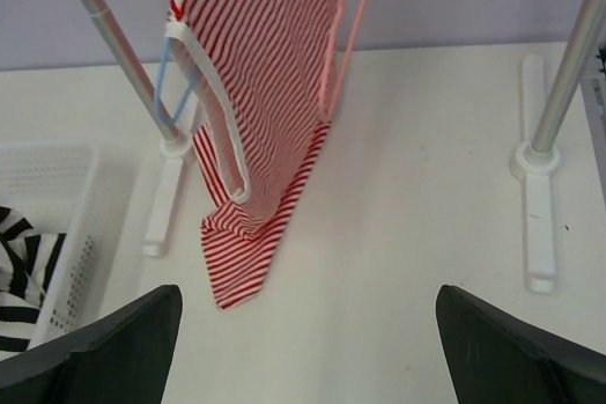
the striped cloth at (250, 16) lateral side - left
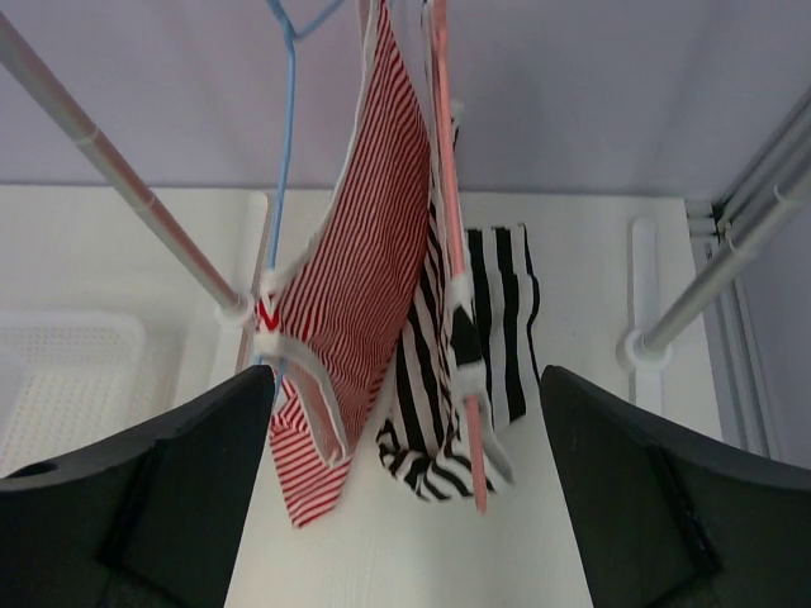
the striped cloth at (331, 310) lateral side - left
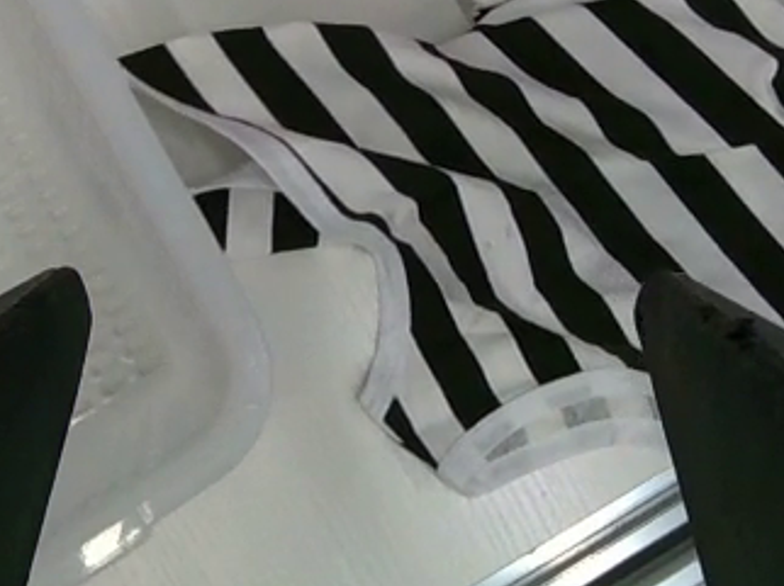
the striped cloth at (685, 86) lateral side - right
